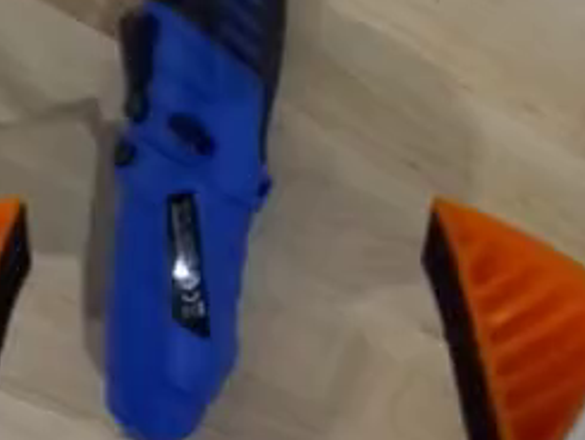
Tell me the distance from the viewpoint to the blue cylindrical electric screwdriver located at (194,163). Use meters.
About 0.275 m
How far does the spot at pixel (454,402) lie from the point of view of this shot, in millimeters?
About 381 mm
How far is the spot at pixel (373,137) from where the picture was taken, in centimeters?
About 33.3 cm
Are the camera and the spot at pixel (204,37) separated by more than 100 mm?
Yes
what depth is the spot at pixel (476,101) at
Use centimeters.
About 33.9 cm
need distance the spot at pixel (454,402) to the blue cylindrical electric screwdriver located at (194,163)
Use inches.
About 6.8 in
